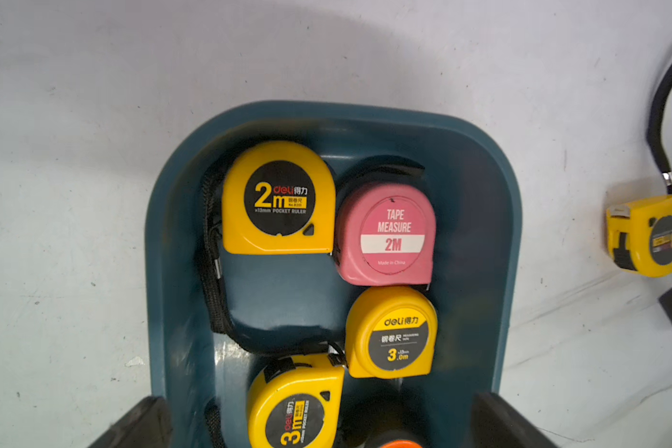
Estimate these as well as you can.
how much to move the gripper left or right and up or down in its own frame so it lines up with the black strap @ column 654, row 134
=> right by 10.4 inches; up by 1.4 inches
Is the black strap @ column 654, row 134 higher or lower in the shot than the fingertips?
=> higher
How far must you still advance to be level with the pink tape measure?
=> about 4.0 inches
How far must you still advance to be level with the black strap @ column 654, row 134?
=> about 7.2 inches
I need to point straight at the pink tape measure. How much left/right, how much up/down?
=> right by 1.8 inches; up by 0.3 inches
